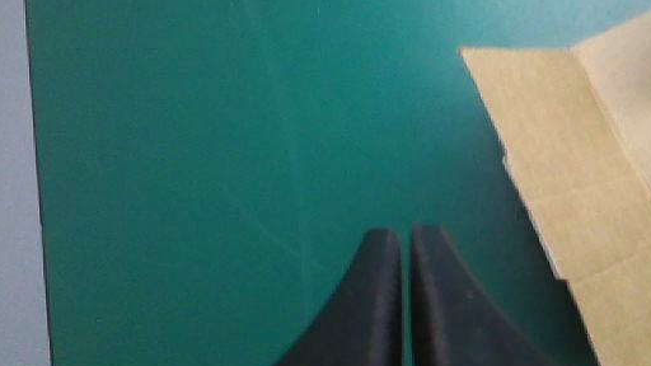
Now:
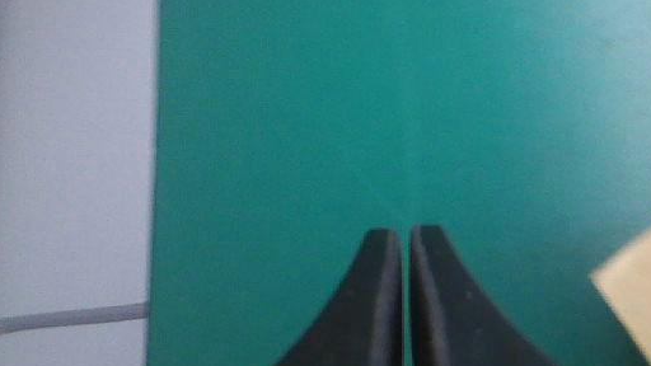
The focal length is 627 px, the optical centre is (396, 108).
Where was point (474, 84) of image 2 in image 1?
[342, 111]
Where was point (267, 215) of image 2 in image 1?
[163, 268]
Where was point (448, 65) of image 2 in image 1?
[316, 97]
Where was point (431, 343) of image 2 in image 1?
on the gripper
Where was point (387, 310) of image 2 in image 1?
on the gripper
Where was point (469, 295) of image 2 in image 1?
on the gripper
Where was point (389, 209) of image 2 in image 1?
[281, 241]
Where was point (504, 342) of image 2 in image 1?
on the gripper
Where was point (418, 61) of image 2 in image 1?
[288, 96]
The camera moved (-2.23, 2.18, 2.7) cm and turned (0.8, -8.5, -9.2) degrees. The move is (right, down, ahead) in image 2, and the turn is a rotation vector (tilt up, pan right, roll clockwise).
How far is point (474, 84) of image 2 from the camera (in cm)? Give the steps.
Match in image 1: (342, 111)
Lens distortion: small
With the camera's turn undone = (342, 111) rotated by (-0.8, 8.5, 9.2) degrees = (434, 119)
Shift in x = 434 - 474 = -40 px
Pixels from centre = 434 - 396 = 38 px
Depth = (focal length × move right - pixels from centre × move ahead) / shift = (627 × (-2.23) - 38 × 2.7) / (-40) = (-1398.21 - 102.6) / (-40) = -1500.81 / (-40) = 37.5 cm
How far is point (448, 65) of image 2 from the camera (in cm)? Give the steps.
Match in image 1: (316, 97)
Lens distortion: small
With the camera's turn undone = (316, 97) rotated by (-0.8, 8.5, 9.2) degrees = (411, 101)
Shift in x = 411 - 448 = -37 px
Pixels from centre = 411 - 396 = 15 px
Depth = (focal length × move right - pixels from centre × move ahead) / shift = (627 × (-2.23) - 15 × 2.7) / (-37) = (-1398.21 - 40.5) / (-37) = -1438.71 / (-37) = 38.9 cm
